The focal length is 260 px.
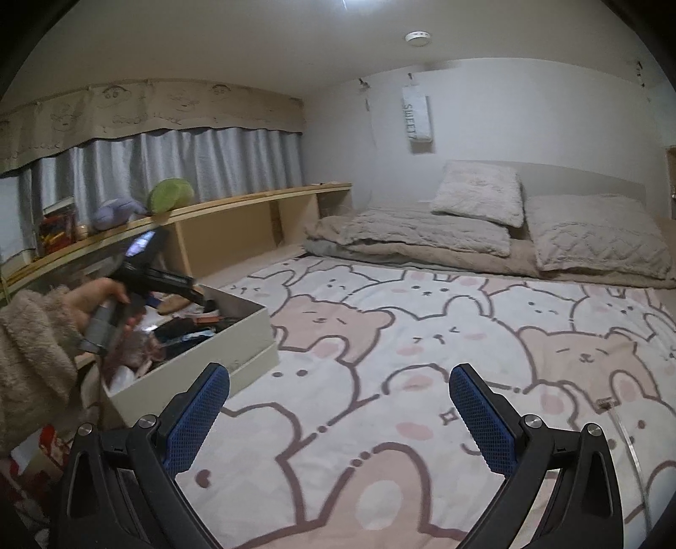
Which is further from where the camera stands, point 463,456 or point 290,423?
point 290,423

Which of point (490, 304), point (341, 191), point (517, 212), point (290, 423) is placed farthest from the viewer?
point (341, 191)

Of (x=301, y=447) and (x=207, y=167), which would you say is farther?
(x=207, y=167)

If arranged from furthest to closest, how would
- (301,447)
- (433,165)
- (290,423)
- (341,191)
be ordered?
(341,191) → (433,165) → (290,423) → (301,447)

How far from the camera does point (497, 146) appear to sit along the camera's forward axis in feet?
3.04

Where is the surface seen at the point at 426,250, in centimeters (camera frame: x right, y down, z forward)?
(30.3, -14.2, 88.2)

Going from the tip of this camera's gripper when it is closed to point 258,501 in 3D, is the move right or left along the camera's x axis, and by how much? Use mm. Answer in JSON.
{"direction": "left", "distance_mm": 91}

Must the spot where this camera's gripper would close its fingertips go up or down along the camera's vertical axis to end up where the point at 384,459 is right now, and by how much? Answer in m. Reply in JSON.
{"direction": "down", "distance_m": 0.160}

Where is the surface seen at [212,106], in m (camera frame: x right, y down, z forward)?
(-0.602, -0.865, 0.885)

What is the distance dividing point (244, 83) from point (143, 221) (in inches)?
38.38

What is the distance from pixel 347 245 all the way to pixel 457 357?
2.290 ft

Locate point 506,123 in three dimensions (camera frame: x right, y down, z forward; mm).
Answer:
(777, -785, 846)

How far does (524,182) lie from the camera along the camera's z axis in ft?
3.00

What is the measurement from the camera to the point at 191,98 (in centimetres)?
78.0

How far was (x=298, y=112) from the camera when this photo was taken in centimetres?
135.3

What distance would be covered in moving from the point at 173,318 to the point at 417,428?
0.48 m

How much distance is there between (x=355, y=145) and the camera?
4.295 feet

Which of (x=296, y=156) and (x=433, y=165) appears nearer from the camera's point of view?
(x=433, y=165)

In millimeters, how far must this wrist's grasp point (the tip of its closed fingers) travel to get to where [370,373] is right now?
315

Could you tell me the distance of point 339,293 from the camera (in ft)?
2.50

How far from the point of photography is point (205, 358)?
13.14 inches

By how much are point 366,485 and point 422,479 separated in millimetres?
61

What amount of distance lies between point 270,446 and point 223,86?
1.43 m

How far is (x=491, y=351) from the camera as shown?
0.41 meters

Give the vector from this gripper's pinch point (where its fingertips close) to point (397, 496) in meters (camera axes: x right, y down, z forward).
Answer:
(0.058, 0.178, 0.075)

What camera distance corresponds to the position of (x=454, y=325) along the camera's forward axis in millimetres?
516

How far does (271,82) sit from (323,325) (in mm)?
1309
